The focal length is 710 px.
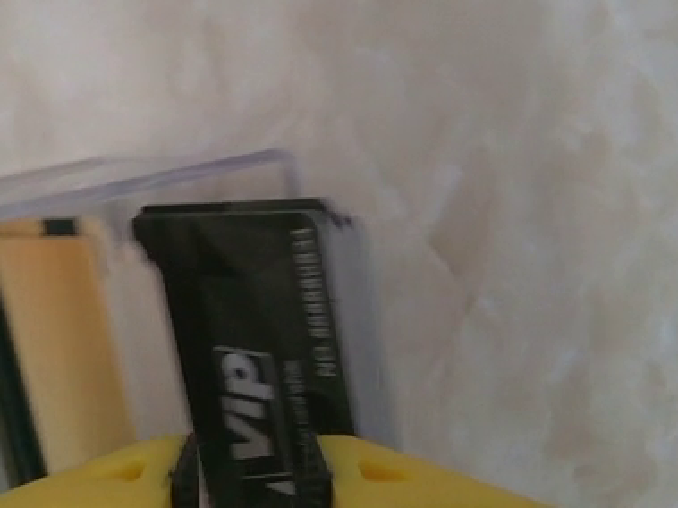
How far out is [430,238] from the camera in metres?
0.232

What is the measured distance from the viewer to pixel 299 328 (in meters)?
0.125

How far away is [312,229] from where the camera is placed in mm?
117

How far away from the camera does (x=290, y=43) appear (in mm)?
197

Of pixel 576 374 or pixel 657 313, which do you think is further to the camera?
pixel 657 313

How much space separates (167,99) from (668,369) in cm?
23.2

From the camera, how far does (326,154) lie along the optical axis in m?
0.207

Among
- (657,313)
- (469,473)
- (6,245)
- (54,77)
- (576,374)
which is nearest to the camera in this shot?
(6,245)

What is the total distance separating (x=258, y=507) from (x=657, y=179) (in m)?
0.215

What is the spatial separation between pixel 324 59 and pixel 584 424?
0.563ft

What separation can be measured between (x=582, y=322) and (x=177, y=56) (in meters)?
0.179

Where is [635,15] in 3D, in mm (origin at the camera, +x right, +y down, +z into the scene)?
(110, -90, 271)

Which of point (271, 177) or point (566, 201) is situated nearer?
point (271, 177)

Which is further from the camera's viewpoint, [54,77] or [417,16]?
[417,16]

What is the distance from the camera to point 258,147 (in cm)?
19.6

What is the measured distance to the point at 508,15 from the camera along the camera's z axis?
9.38 inches

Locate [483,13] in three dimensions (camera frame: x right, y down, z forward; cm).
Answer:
(4.7, -7.9, 23.3)

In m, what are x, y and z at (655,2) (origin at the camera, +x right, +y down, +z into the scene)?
(0.119, -0.096, 0.276)

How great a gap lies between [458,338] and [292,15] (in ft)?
0.389

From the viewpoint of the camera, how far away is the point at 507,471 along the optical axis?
0.262 meters

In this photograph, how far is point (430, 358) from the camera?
0.779 feet

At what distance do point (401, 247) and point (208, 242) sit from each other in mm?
110

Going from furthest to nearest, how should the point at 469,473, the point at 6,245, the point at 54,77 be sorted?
the point at 469,473, the point at 54,77, the point at 6,245
